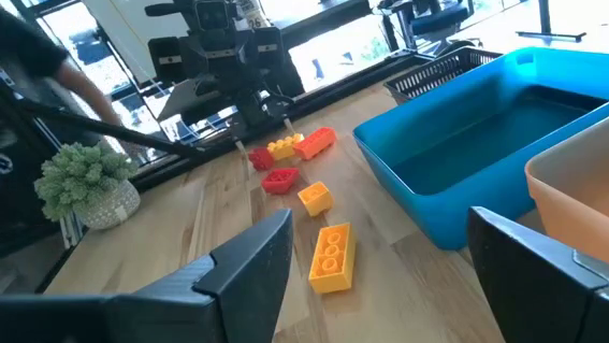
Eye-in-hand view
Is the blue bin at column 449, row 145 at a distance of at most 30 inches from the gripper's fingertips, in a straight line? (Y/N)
Y.
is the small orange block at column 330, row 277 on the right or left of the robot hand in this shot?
Left.
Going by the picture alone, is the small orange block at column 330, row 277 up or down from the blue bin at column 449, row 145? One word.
Down.
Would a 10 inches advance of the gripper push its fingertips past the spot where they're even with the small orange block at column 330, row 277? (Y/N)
Y.
